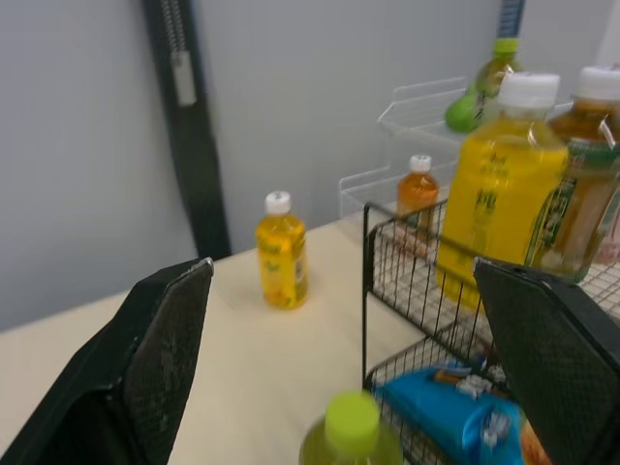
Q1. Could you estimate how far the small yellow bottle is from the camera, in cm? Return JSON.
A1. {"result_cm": 47.3}

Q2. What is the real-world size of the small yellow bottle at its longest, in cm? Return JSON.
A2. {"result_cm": 15.9}

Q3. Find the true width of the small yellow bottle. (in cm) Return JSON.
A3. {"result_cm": 6.0}

